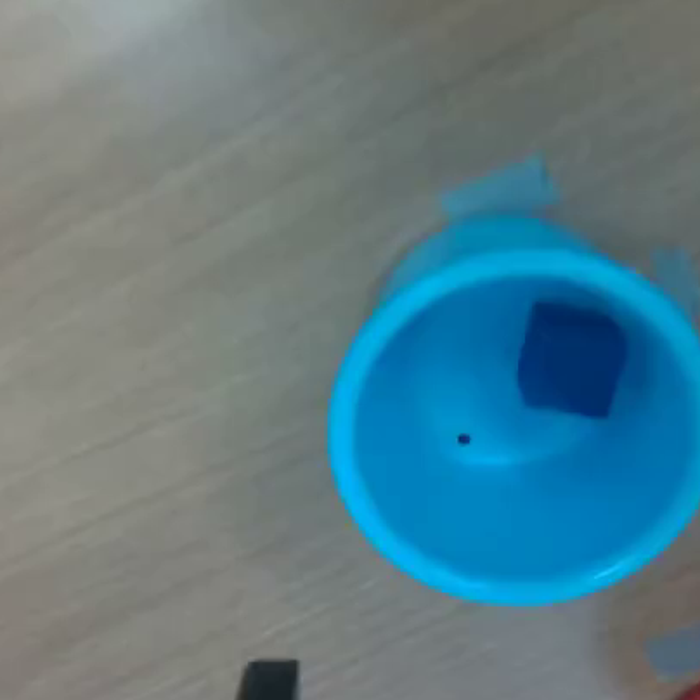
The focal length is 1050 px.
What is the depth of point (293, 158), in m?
0.32
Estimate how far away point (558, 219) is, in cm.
32.6
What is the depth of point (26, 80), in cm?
31.5
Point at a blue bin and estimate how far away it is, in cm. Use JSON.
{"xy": [499, 496], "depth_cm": 33.4}
